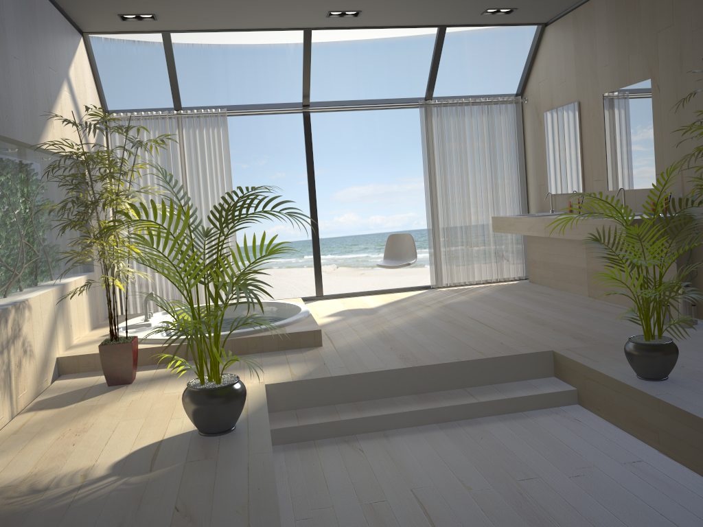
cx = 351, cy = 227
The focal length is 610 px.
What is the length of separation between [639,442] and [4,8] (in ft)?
14.2

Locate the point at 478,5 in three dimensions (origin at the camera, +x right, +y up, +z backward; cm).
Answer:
(116, 203, -555)

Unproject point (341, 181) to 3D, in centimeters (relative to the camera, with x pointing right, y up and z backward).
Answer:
(-28, 127, -1695)

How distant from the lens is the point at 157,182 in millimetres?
6218

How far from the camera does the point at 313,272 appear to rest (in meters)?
17.0

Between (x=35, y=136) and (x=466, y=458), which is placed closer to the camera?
(x=466, y=458)

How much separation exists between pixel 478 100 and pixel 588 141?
4.87 feet

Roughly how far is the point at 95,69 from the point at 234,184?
10685 mm

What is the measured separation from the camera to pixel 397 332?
474cm

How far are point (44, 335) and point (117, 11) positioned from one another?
8.94ft

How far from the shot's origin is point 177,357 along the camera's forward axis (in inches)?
111

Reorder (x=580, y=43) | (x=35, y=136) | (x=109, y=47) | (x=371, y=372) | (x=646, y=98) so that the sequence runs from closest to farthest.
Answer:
(x=371, y=372)
(x=35, y=136)
(x=646, y=98)
(x=580, y=43)
(x=109, y=47)

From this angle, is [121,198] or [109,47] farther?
[109,47]

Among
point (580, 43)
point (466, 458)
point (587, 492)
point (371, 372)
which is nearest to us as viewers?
point (587, 492)

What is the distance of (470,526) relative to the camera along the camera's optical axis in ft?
7.80

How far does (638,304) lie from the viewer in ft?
11.1

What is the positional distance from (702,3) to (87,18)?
4785 millimetres

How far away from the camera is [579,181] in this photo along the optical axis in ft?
19.3

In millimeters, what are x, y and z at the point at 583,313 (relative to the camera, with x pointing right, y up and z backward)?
(1902, -706, -4973)

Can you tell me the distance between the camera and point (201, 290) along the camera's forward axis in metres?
6.31

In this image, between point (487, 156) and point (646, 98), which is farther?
point (487, 156)

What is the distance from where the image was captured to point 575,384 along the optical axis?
3.64 meters

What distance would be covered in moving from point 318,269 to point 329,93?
1103 centimetres
